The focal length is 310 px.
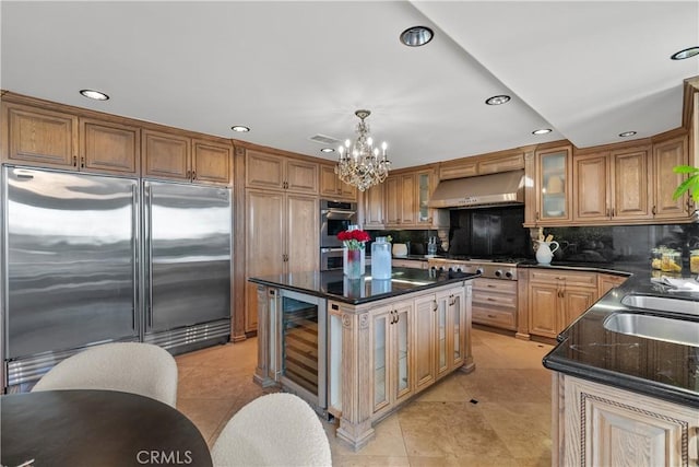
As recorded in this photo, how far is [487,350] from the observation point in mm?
3375

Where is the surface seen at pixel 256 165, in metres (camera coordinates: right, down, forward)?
(-1.18, -0.85, 3.91)

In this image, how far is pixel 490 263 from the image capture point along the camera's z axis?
390 centimetres

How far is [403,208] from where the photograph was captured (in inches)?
205

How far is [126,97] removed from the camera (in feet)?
8.26

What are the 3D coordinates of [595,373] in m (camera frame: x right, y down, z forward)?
(0.72, 0.41, 0.90)

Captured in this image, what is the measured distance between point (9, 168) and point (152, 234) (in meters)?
1.09

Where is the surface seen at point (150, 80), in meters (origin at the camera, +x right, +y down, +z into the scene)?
(-1.43, -1.10, 2.23)

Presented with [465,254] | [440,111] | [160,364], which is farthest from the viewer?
[465,254]

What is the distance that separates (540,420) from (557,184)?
278cm

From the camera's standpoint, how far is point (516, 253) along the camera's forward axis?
4395 millimetres

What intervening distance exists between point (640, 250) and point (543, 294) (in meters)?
1.16

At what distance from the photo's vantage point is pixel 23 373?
2.50 m

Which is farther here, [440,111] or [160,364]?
[440,111]

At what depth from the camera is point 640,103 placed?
7.45ft

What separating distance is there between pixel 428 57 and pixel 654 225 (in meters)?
3.36

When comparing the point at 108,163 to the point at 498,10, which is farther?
the point at 108,163

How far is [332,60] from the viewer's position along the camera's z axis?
1941 mm

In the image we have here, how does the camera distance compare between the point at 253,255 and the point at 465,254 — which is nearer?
the point at 253,255

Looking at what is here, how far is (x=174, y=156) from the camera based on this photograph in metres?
3.28

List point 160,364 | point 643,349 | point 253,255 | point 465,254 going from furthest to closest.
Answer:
point 465,254 > point 253,255 > point 160,364 > point 643,349

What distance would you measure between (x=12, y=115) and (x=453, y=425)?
13.3 ft

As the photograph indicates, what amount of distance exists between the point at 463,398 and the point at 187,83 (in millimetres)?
3141
